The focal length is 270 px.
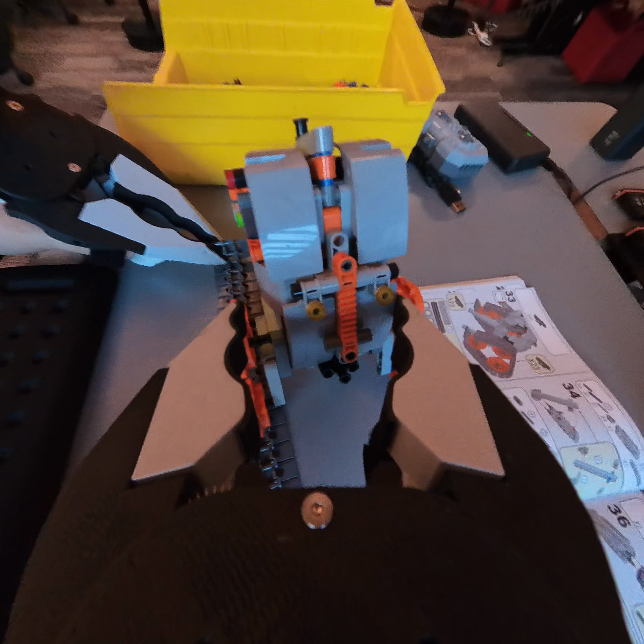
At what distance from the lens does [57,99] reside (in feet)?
5.064

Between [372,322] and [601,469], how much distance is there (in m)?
0.195

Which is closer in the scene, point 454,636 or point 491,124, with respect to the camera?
point 454,636

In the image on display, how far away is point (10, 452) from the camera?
6.69 inches

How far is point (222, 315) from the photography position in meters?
0.115

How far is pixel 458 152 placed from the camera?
0.964 ft

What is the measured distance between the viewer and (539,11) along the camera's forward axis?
193.8cm

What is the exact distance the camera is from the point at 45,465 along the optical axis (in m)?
0.175

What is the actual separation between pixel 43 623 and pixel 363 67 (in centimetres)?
51.9

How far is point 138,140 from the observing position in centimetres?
25.6

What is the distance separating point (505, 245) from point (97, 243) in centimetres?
36.8

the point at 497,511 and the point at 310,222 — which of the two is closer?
the point at 497,511

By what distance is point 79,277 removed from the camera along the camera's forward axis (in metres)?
0.228

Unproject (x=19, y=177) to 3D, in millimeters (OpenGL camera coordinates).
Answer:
(-182, 87, -163)

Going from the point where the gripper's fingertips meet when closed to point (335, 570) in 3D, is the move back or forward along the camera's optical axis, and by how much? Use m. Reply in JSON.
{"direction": "back", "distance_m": 0.110}

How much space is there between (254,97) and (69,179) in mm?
153

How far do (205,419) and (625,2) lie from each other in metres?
3.431

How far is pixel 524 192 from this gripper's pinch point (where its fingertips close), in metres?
0.340

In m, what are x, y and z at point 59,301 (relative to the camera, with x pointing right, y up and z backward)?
(-0.211, 0.016, -0.217)

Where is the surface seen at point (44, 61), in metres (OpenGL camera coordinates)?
(-1.760, 1.649, -1.713)

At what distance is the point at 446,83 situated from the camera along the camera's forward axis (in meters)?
1.837

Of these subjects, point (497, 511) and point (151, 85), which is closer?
point (497, 511)

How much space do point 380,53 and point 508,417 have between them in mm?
476

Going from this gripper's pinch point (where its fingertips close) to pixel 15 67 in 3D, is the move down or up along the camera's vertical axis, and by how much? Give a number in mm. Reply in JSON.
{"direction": "up", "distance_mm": 1452}

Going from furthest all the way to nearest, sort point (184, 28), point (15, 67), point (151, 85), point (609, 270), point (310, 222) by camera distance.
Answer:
point (15, 67) > point (184, 28) > point (609, 270) > point (151, 85) > point (310, 222)

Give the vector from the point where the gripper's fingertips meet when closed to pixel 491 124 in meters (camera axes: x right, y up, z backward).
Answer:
(0.223, 0.244, -0.200)

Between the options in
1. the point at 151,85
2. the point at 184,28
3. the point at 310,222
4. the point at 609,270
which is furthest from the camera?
the point at 184,28
